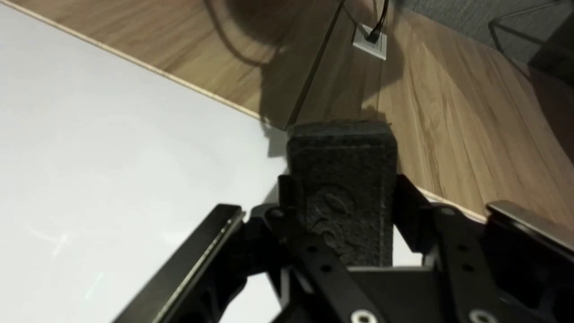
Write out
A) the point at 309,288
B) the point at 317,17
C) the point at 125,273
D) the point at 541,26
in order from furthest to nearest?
the point at 541,26 > the point at 317,17 > the point at 125,273 > the point at 309,288

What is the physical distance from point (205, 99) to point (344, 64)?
1.063ft

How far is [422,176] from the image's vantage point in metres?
0.507

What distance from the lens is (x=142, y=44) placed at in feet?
1.551

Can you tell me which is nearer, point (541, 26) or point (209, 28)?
point (209, 28)

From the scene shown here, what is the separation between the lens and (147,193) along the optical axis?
348 millimetres

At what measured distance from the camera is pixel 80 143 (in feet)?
1.173

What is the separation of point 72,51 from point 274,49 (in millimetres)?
314

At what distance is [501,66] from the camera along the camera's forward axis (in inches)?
40.34

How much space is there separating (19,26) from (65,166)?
224 mm

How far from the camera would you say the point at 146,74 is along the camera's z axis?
44.6 centimetres

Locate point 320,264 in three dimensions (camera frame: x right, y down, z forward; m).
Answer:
(0.009, 0.028, 0.088)

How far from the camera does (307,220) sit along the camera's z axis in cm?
15.4

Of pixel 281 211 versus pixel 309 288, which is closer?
pixel 309 288

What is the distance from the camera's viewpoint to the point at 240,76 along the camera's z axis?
505mm

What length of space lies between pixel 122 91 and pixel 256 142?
18.0 centimetres

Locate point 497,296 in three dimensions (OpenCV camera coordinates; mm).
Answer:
(49, 31, 76)

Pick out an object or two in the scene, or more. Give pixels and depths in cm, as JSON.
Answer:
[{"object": "white outlet", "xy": [376, 47], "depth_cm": 76.9}]
